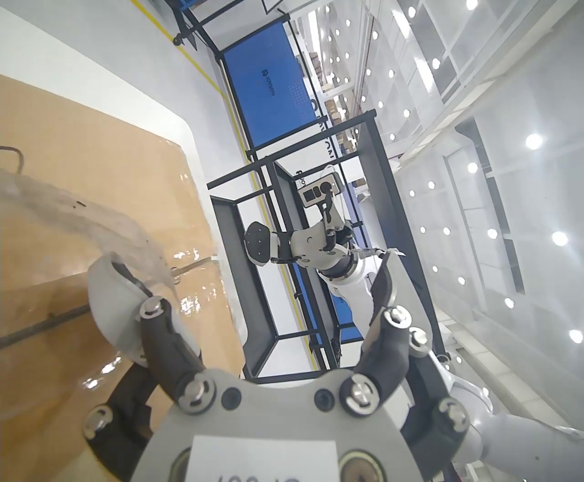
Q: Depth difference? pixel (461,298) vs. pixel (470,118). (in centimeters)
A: 99
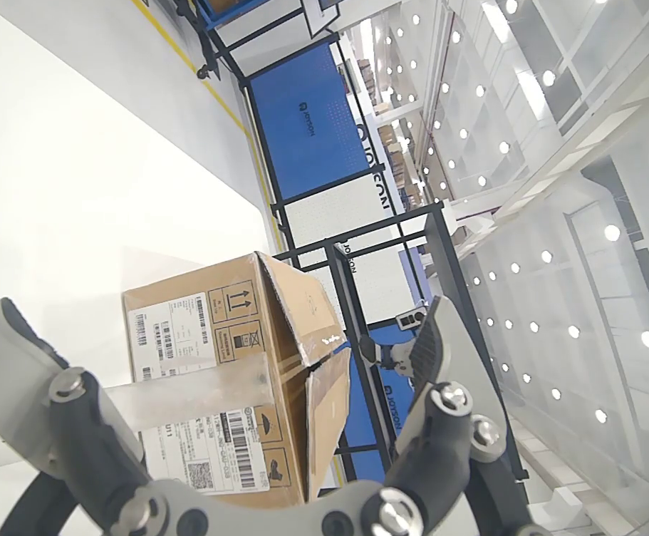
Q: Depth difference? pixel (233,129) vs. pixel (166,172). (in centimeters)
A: 253
